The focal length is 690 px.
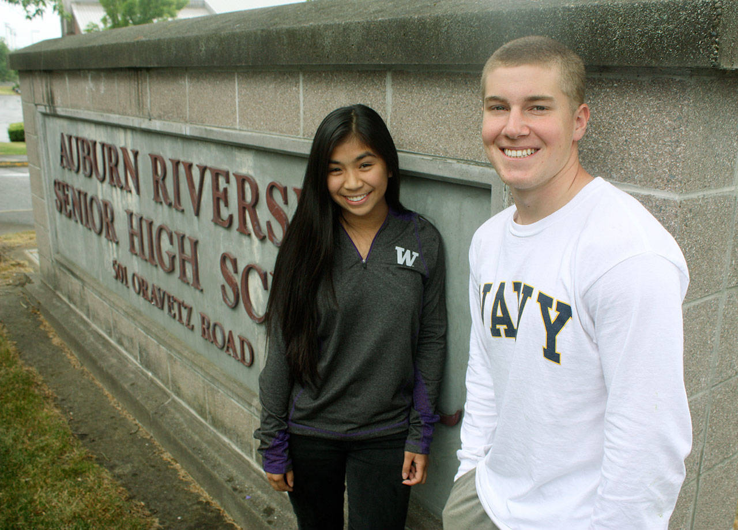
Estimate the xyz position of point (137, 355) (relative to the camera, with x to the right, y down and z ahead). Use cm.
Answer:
(-167, 65, 494)

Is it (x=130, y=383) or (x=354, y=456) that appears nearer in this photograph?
(x=354, y=456)

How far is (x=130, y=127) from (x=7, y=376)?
2158mm

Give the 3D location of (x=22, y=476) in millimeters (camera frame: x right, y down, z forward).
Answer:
(-1960, 1191, 3879)

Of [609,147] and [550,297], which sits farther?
[609,147]

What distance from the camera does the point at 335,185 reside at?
2240 millimetres

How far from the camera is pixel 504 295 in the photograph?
5.30ft

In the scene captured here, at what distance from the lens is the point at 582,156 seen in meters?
1.82

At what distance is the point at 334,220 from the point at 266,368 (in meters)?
0.61

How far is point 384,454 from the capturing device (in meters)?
2.41

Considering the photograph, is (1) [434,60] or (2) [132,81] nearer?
(1) [434,60]

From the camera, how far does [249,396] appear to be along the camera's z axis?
12.0 feet

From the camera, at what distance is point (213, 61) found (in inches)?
134

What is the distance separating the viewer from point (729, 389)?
214cm

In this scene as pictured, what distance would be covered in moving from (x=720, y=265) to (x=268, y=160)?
2.02 m

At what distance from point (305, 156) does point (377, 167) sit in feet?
2.61

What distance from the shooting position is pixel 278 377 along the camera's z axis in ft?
8.03

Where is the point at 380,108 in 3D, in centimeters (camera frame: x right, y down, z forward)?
(4, -57, 249)

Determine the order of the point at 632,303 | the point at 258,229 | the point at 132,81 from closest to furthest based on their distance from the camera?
the point at 632,303
the point at 258,229
the point at 132,81

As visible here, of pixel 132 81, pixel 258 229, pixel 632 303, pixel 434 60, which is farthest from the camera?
pixel 132 81

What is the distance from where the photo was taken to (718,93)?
164 cm

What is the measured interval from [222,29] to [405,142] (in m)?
1.51

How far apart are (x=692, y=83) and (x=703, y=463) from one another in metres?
1.23
